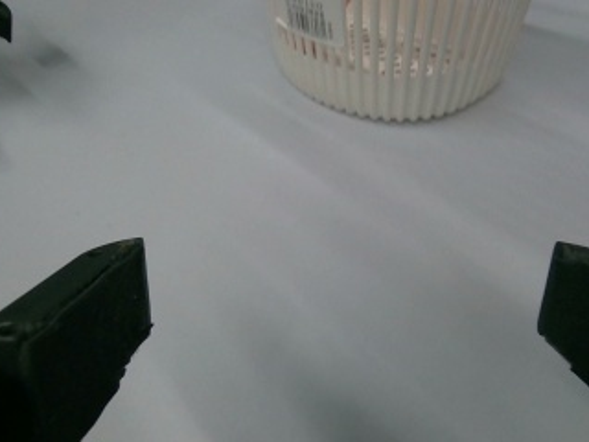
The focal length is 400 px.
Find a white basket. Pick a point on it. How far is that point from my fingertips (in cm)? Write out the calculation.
Where the fingertips would meet: at (334, 244), depth ≈ 11.2 cm
White basket: at (448, 35), depth ≈ 18.3 cm
Forward = object depth - fingertip depth = 18.3 - 11.2 = 7.1 cm
Right of the fingertips ≈ 5.8 cm
Down from the fingertips ≈ -9.2 cm
Straight-line distance = √(forward² + right² + down²) = √(7.1² + 5.8² + (-9.2)²) = 13.0 cm
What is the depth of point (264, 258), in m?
0.18
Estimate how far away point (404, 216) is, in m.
0.18
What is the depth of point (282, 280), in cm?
17.0
